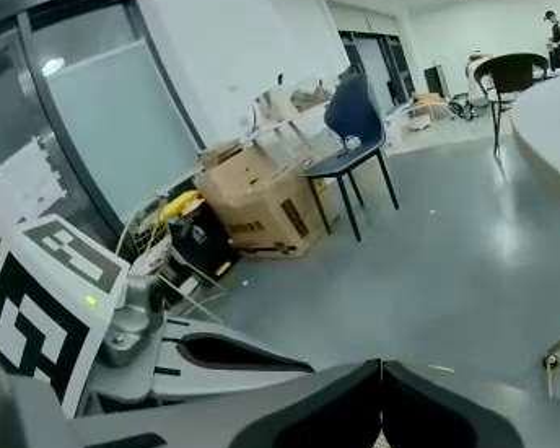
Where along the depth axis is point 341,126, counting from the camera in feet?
about 5.2 feet
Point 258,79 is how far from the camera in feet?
about 8.1 feet
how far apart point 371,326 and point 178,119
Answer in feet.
about 8.0 feet
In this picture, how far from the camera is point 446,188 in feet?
about 4.6 feet
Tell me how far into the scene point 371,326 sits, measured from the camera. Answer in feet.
about 2.9 feet
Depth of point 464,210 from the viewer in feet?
about 3.6 feet
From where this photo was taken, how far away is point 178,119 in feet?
about 7.8 feet
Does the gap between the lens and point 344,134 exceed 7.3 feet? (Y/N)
N
